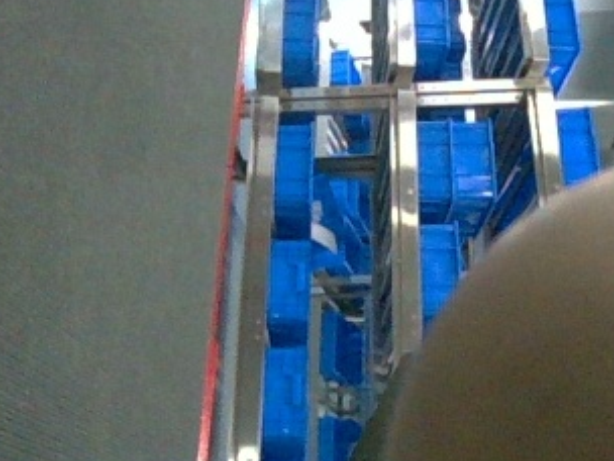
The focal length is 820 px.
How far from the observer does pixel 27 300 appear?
0.40 metres

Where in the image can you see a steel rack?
(396, 142)

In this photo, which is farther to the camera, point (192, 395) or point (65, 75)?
point (192, 395)

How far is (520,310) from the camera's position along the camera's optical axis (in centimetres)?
7.8

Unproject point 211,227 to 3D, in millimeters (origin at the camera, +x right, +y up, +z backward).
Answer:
(-85, 3, -750)

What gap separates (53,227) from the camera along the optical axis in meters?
0.43

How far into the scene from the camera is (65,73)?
17.35 inches

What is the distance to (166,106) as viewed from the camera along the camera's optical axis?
0.62m

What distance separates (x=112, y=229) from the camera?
0.51 meters

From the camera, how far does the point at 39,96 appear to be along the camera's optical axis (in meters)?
0.41

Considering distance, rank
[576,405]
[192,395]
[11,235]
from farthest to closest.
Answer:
[192,395] → [11,235] → [576,405]

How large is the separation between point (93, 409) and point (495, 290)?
0.44 m

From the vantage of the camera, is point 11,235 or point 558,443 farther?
point 11,235

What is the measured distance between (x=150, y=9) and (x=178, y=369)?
27.3 cm

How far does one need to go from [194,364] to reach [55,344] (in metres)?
0.27

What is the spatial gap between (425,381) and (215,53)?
69.1cm

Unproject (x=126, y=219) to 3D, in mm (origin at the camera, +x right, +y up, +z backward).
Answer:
(-113, 8, -537)

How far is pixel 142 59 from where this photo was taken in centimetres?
56.2
